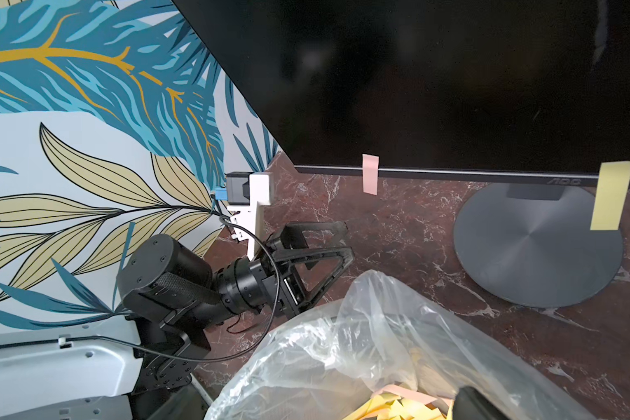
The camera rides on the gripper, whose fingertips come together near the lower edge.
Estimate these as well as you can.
Q1. Would a move to the left bring the gripper in line with the pink sticky note at (x=369, y=159)?
A: No B: Yes
A1. A

Q2. how much further forward from the gripper tips to the pink sticky note at (x=369, y=159)
A: 273 millimetres B: 45 millimetres C: 82 millimetres D: 149 millimetres
A2. A

